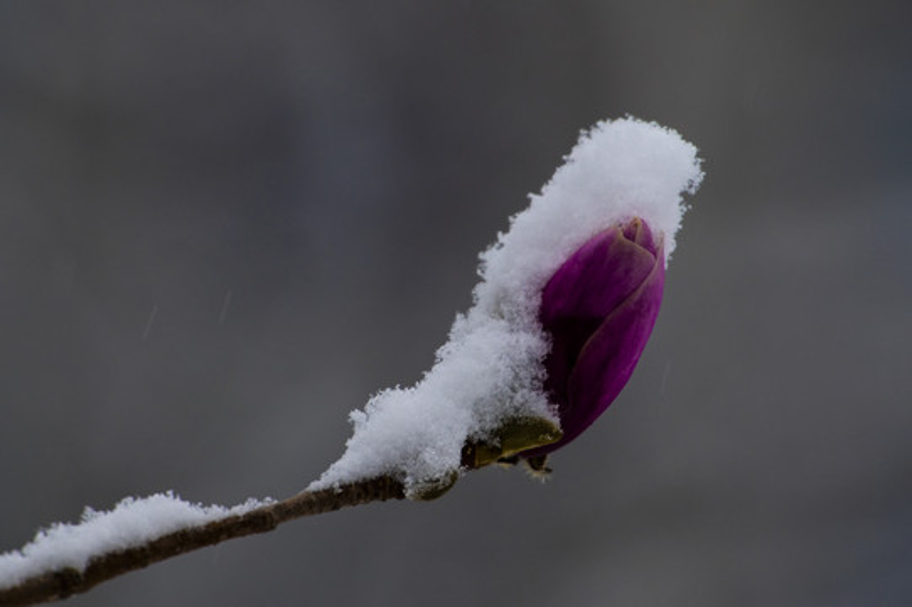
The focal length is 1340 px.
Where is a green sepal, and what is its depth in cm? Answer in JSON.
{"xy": [511, 440], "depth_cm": 26.6}
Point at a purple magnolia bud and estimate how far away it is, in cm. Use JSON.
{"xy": [599, 322], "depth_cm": 27.2}
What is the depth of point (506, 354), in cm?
27.4
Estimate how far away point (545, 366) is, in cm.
27.6
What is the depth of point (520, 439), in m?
0.27
